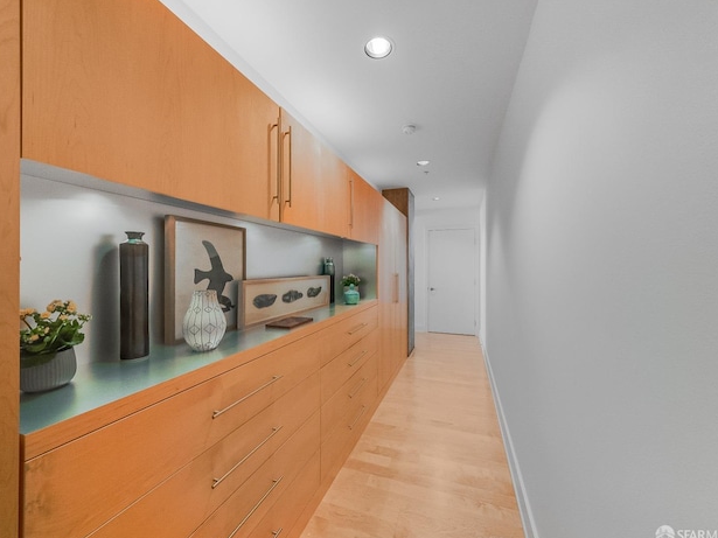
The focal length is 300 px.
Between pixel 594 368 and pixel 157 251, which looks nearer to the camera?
pixel 594 368

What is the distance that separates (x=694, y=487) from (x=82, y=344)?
4.94 feet

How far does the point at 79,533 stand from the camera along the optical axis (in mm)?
628

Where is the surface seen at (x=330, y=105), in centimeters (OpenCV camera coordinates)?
(-21, -122, 219)

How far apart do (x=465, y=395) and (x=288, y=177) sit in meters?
2.87

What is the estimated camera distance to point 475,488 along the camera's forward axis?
1822mm

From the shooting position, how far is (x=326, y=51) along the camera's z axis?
5.32ft

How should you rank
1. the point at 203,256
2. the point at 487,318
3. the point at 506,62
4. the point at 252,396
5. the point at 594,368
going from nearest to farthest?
1. the point at 594,368
2. the point at 252,396
3. the point at 203,256
4. the point at 506,62
5. the point at 487,318

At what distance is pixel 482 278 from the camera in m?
4.96

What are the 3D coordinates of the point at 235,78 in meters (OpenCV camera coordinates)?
(-0.49, -0.75, 1.17)

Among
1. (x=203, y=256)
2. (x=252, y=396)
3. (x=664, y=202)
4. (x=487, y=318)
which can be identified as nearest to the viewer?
(x=664, y=202)

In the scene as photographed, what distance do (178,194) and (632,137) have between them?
1.19m

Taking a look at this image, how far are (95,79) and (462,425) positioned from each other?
3.00 meters

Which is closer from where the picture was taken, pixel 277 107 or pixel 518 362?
pixel 277 107

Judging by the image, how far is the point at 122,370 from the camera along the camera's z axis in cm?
93

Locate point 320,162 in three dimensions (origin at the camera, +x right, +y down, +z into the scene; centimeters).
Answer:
(-24, -65, 181)

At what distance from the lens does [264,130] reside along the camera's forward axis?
133cm

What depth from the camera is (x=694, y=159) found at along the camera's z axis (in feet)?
1.47

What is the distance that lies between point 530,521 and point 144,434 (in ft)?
5.51

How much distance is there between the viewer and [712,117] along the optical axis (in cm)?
42

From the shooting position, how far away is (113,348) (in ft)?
3.47

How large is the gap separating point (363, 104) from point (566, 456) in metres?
2.28
